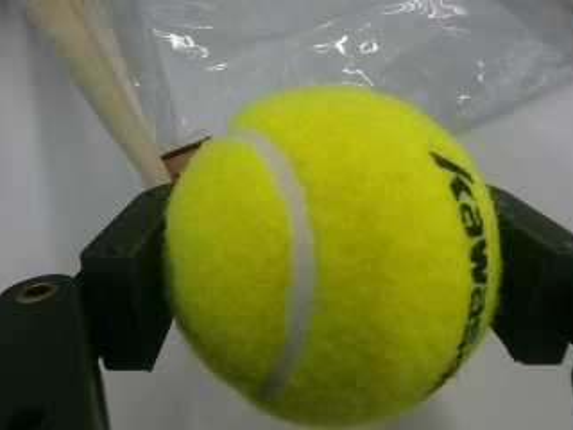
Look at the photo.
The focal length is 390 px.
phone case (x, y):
not visible
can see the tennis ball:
yes
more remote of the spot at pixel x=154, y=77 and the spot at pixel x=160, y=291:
spot at pixel x=154, y=77
